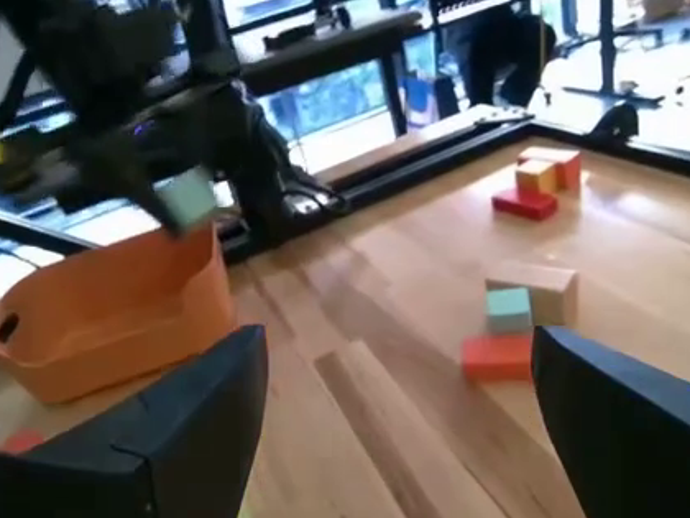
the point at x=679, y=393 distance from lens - 7.2 centimetres
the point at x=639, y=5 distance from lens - 374.6 centimetres
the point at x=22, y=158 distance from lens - 29.4 centimetres
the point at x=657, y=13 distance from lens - 380.7 centimetres
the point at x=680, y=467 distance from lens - 6.4 centimetres
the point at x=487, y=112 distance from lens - 77.5 centimetres
